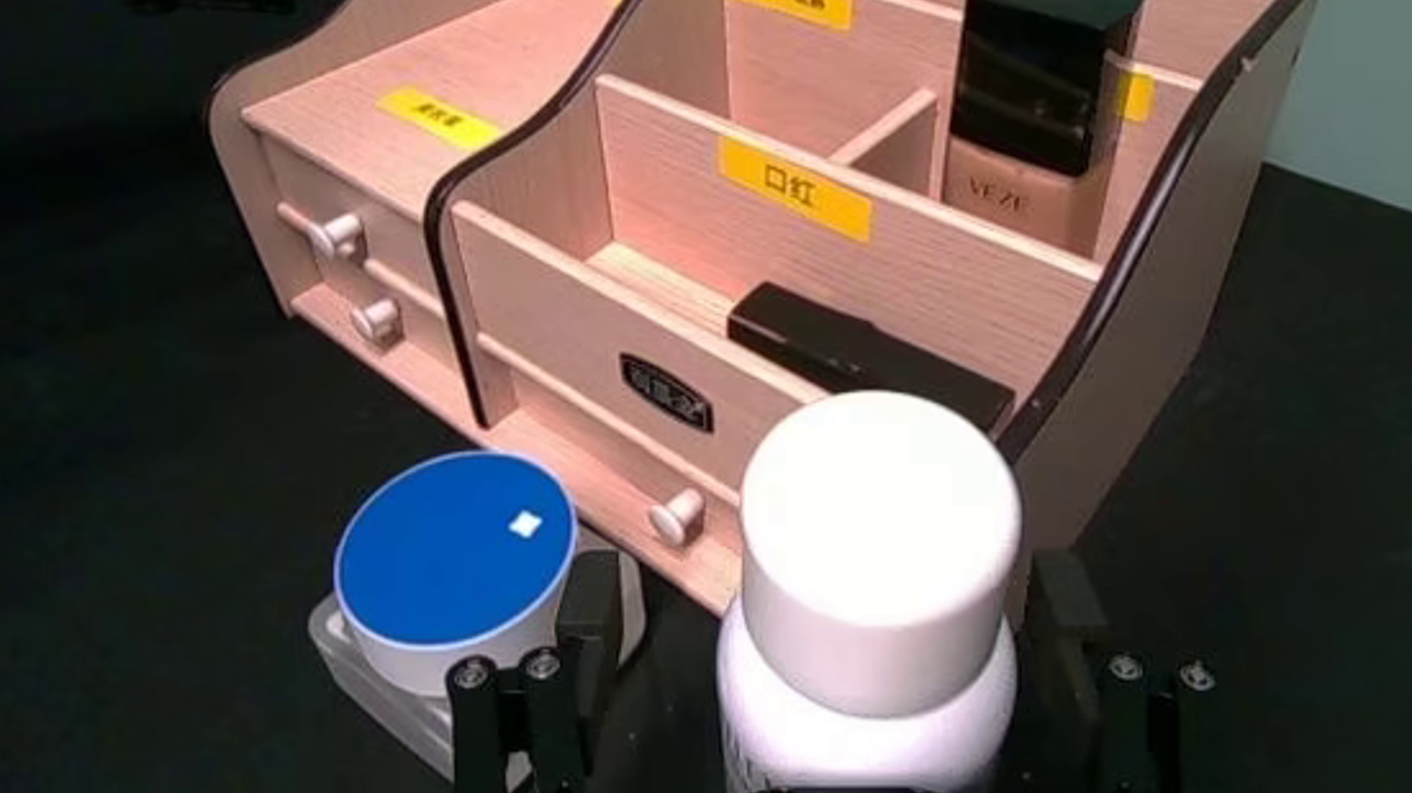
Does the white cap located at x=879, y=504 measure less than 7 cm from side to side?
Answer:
Yes.
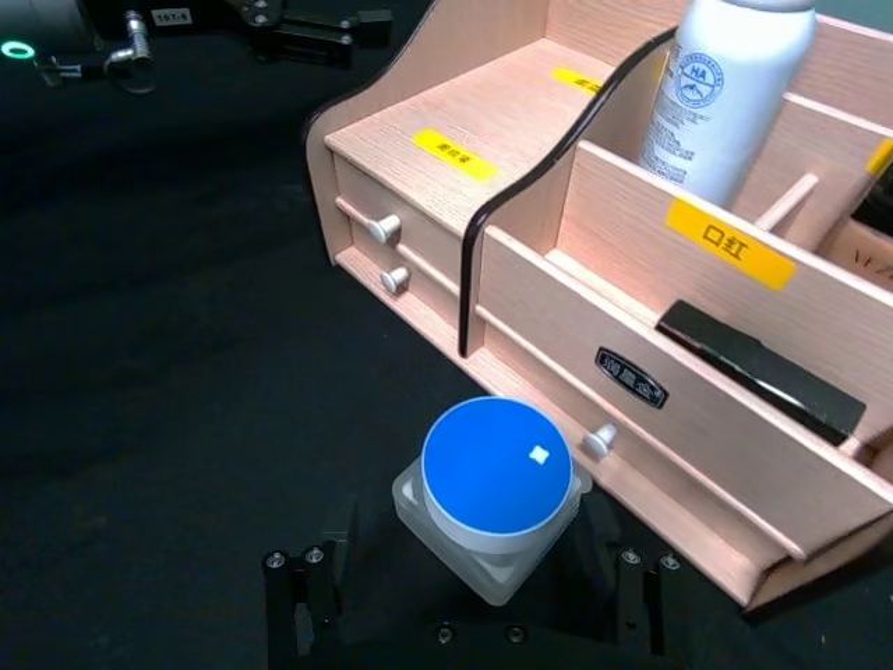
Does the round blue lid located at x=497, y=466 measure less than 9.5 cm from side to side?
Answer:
Yes.
